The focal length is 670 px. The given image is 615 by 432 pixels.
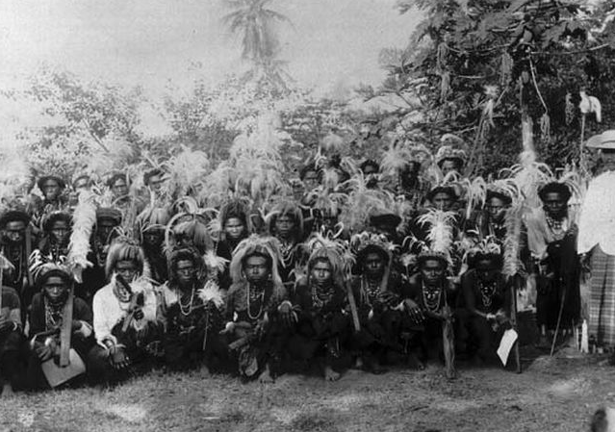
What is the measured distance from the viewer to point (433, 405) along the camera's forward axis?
4.95 m

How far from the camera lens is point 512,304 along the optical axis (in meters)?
5.81

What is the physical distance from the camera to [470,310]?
5869 mm

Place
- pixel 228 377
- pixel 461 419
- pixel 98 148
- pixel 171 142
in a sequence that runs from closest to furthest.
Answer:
1. pixel 461 419
2. pixel 228 377
3. pixel 98 148
4. pixel 171 142

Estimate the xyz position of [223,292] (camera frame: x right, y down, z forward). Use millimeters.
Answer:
(-735, 676, 5858)

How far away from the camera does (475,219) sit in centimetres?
635

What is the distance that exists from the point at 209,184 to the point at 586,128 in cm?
443

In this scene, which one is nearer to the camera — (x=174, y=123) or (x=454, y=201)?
(x=454, y=201)

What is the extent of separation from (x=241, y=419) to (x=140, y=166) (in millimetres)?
3297

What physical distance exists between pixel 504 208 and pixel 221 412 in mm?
3223

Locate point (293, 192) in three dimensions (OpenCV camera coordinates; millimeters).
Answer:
(-146, -232, 6745)

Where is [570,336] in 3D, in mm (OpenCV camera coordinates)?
(2548, 1167, 6495)

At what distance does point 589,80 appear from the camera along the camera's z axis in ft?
24.0

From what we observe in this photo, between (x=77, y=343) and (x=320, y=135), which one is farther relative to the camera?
(x=320, y=135)

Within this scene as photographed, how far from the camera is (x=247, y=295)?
18.9 feet

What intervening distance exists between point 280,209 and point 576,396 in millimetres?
2938

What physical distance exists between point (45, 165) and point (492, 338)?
5.87 meters

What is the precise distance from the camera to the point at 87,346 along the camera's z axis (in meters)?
5.49

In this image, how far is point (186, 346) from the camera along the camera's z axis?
5.73 meters

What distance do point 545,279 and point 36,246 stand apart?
483 cm

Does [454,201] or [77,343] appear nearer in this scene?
[77,343]

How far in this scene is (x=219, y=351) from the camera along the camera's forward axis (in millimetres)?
5723

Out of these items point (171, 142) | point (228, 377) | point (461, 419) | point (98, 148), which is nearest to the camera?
point (461, 419)
